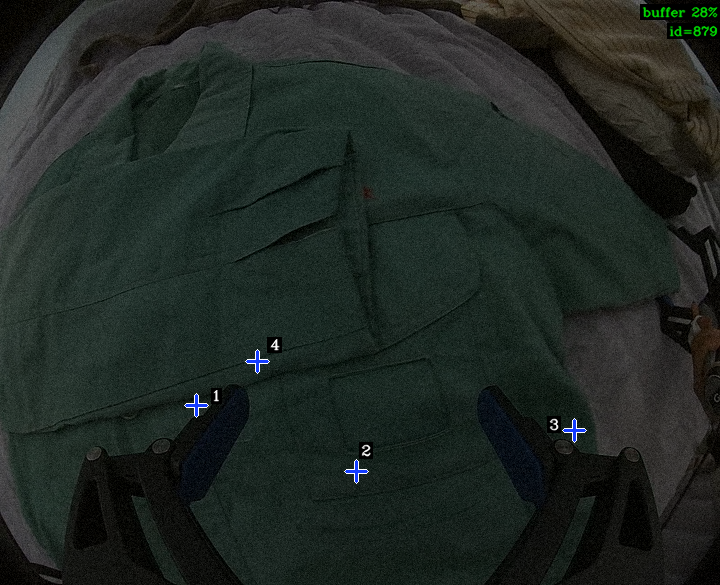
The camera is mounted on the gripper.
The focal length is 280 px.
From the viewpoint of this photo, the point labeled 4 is 14.2 cm away.
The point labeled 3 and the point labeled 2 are 14.3 cm apart.
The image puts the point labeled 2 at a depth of 13.4 cm.
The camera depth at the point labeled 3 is 12.9 cm.
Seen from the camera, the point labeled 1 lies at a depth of 13.9 cm.
